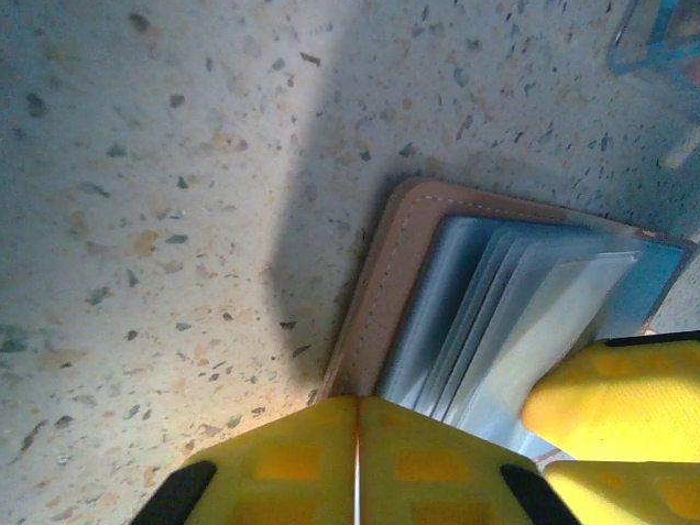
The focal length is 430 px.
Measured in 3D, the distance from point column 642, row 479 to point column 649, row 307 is 5 in.
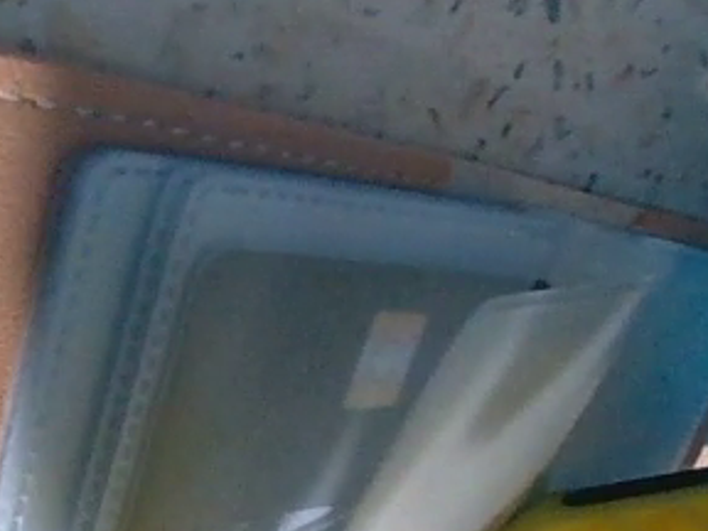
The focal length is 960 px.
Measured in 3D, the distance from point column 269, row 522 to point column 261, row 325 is 1 in.
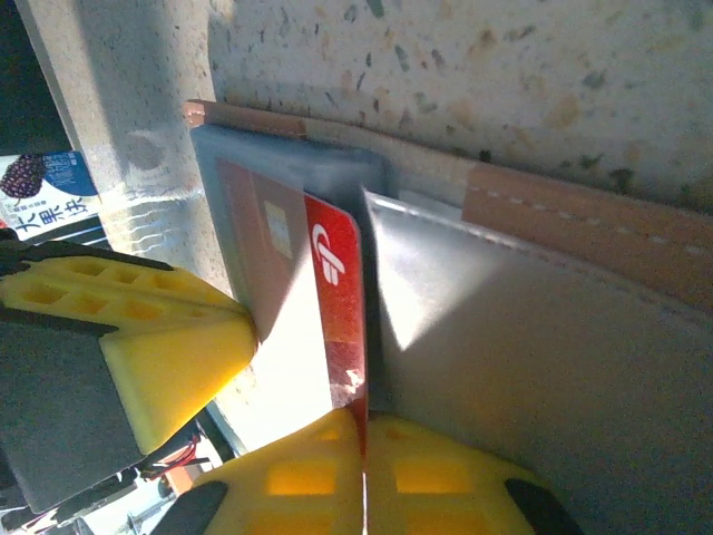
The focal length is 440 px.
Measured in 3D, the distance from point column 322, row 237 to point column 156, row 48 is 5 in.
